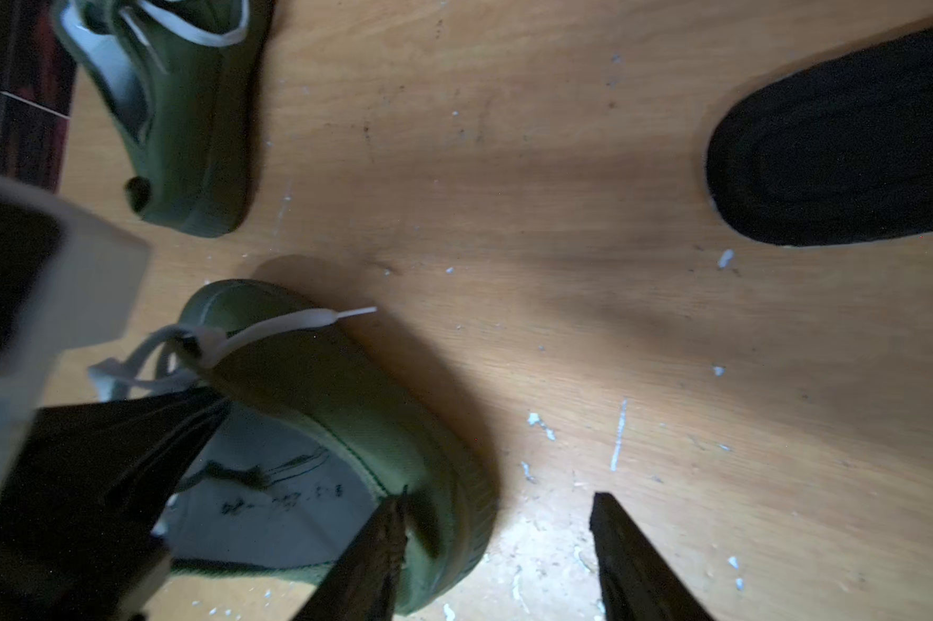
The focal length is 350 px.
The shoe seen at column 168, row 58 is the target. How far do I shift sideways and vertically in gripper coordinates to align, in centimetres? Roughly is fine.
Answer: left 22 centimetres and up 13 centimetres
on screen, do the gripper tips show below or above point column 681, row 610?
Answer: above
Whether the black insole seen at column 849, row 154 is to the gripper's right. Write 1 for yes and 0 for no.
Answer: 1
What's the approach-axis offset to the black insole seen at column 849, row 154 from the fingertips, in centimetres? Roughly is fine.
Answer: ~8 centimetres
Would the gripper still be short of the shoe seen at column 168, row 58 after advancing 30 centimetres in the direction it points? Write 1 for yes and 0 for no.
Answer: 0
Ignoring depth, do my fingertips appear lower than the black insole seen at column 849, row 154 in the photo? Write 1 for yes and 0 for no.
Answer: 1
